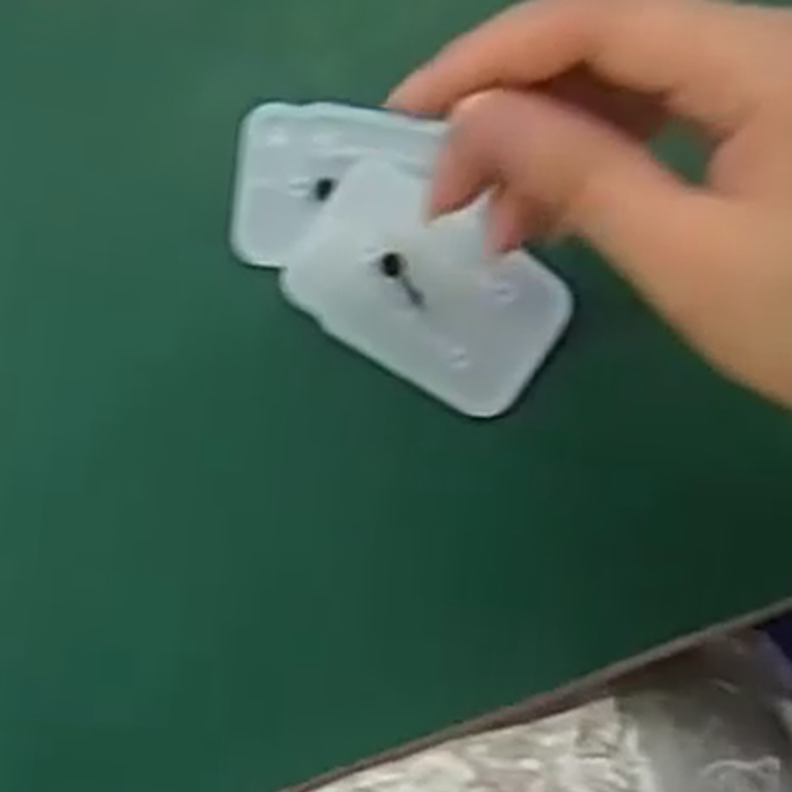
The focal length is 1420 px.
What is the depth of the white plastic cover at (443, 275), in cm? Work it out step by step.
Opposite edges: (316, 214), (546, 363)
Real span ≈ 7.3 cm
Span in the image = √((546 - 316)² + (363 - 214)²) = 274 px
Distance = focal length · real span / span in the image = 1420 · 7.3 / 274 = 37.8 cm
